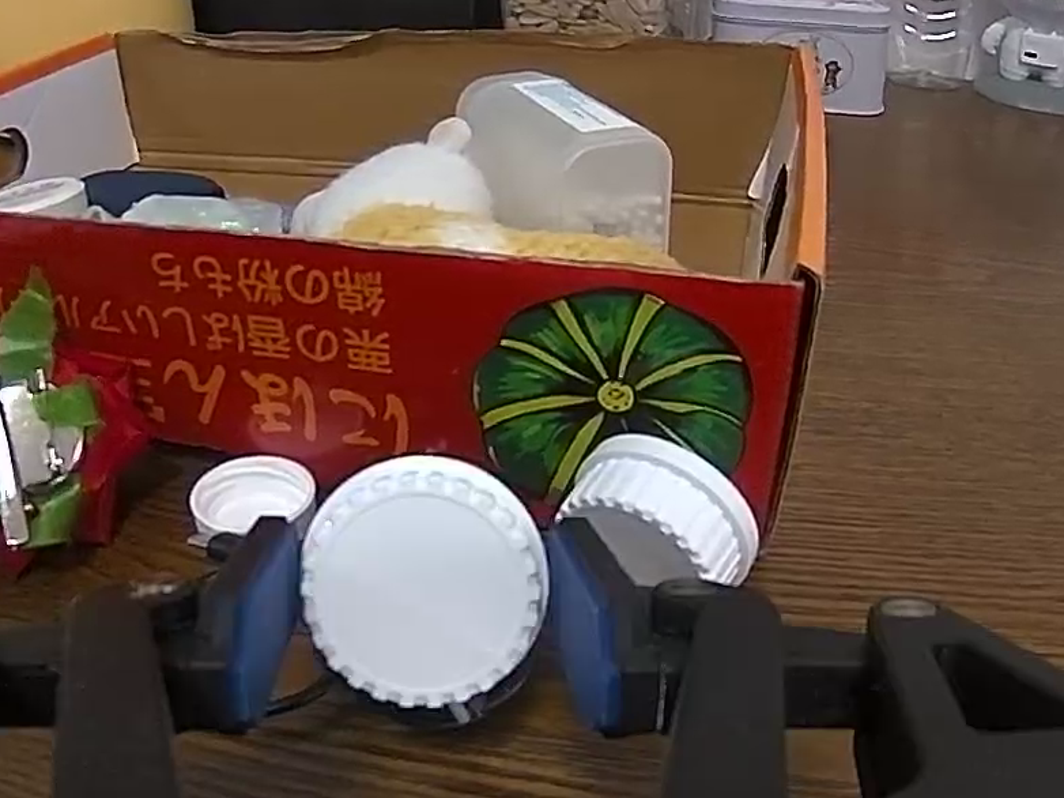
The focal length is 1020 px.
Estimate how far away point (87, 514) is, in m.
0.229
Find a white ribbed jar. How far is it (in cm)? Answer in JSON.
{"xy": [423, 580], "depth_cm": 13.1}
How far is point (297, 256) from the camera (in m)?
0.216
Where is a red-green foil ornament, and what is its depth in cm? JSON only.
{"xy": [29, 451], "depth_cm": 22.3}
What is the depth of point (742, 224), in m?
0.387
